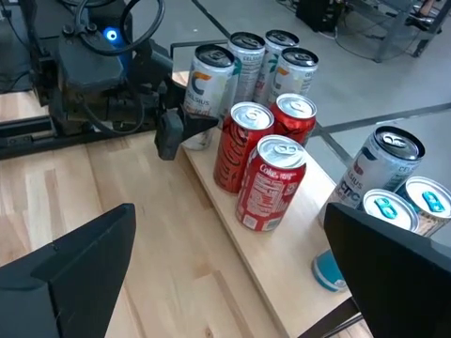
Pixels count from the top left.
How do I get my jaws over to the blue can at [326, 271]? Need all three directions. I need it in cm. 12.5 cm right, then 18.1 cm down, then 18.9 cm forward
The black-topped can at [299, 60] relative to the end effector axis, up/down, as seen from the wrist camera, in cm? 4.4 cm up
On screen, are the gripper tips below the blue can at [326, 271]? no
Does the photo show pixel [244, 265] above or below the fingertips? below
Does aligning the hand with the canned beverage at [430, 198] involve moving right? yes
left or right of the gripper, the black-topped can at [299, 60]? right
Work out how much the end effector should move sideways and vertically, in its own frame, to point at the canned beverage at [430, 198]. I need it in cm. 21.1 cm right, then 8.0 cm down
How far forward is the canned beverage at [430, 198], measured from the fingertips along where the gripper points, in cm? around 17.6 cm
